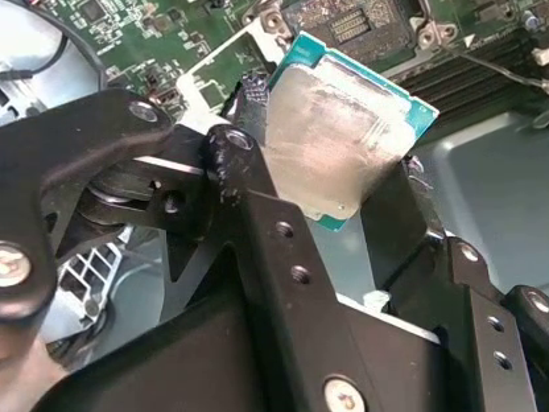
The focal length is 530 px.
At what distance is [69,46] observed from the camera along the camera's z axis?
1.007 feet

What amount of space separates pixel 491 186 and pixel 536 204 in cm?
2.8

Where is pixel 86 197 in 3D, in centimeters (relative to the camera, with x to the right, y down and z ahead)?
(-3.5, -0.2, 10.0)

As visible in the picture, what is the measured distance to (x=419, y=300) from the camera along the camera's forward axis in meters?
0.113

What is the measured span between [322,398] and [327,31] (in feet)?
0.814

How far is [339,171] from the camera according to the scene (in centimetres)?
15.0

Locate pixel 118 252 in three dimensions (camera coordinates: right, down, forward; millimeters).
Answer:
(-108, 32, 367)

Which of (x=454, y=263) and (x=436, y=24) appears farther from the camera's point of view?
(x=436, y=24)

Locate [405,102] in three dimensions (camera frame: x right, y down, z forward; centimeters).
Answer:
(3.5, -2.8, 13.8)

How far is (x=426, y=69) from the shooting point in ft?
0.961

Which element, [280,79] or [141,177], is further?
[280,79]

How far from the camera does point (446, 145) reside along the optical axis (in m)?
0.318

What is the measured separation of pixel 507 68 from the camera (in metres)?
0.289

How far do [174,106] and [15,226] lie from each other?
0.258 metres

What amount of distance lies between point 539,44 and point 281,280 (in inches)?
9.89

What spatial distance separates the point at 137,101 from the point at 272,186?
0.108 ft

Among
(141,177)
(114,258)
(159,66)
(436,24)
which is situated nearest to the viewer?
(141,177)

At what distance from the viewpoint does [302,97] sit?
13.7 cm

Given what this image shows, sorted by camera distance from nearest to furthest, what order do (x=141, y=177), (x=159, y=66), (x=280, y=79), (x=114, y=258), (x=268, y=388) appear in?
1. (x=268, y=388)
2. (x=141, y=177)
3. (x=280, y=79)
4. (x=159, y=66)
5. (x=114, y=258)

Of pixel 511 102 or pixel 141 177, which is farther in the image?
pixel 511 102

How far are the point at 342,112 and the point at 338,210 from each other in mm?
33

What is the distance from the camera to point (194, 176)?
0.107 metres

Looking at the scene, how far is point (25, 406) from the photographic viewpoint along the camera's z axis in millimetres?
60
